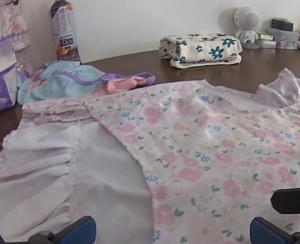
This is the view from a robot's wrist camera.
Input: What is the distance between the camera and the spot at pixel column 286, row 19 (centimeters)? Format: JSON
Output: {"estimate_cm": 69.1}
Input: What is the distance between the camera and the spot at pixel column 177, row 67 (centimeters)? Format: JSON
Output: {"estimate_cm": 51.0}
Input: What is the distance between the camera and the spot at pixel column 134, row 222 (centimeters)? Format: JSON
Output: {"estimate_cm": 17.2}
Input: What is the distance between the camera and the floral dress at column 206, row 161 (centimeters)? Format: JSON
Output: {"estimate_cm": 22.9}
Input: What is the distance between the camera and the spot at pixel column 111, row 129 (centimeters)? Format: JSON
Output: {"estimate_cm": 29.1}
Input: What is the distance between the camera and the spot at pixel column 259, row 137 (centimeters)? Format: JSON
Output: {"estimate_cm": 26.1}
